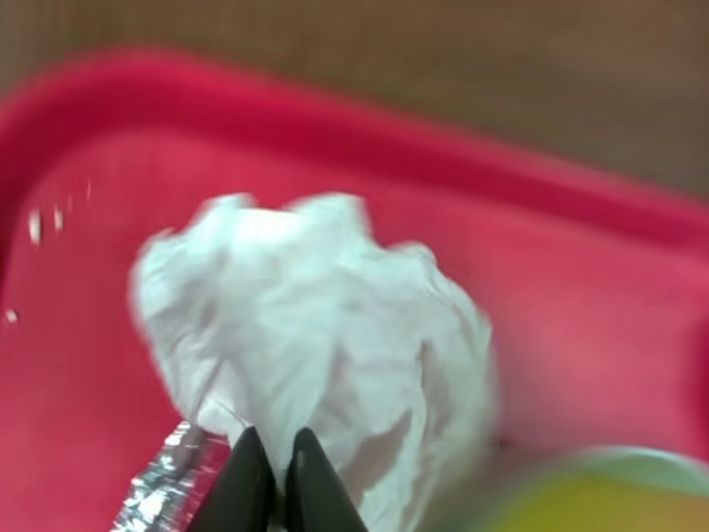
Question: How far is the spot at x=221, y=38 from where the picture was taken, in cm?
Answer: ~15.6 cm

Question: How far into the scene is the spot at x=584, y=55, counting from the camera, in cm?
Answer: ~21.3 cm

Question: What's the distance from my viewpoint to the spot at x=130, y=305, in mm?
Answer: ~138 mm

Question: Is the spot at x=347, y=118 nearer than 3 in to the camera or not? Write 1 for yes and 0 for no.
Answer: 0

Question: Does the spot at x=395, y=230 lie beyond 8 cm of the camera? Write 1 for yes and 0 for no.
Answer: 1

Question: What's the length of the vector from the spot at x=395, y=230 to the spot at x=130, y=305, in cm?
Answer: ~8.1 cm

